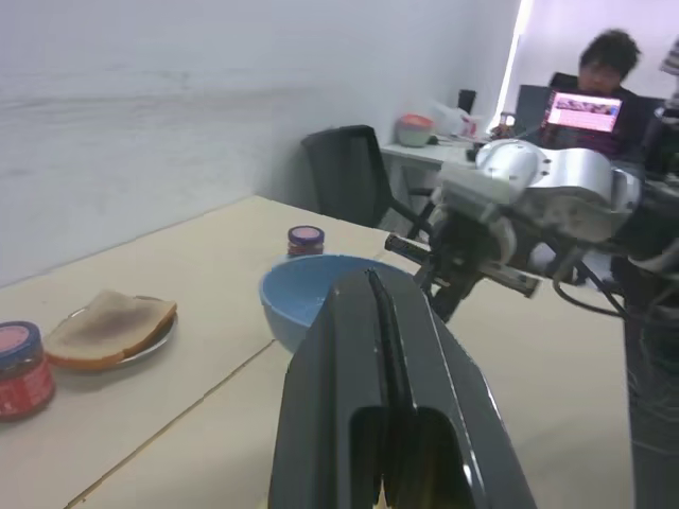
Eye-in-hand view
Checking the point at 280,137 against the point at 613,218, the one with less depth is the point at 613,218.
Checking the point at 295,252 against the point at 439,332, the one with less depth is the point at 439,332.
Checking the point at 593,123 against the point at 448,192, the one with less depth is the point at 448,192.
The point at 75,181 has a depth from the camera of 63.6 centimetres.
As the crow flies, the point at 295,252 to the point at 448,192 is 36.1 centimetres.
As the crow flies, the point at 593,123 to the point at 280,137 is 107.8 centimetres.
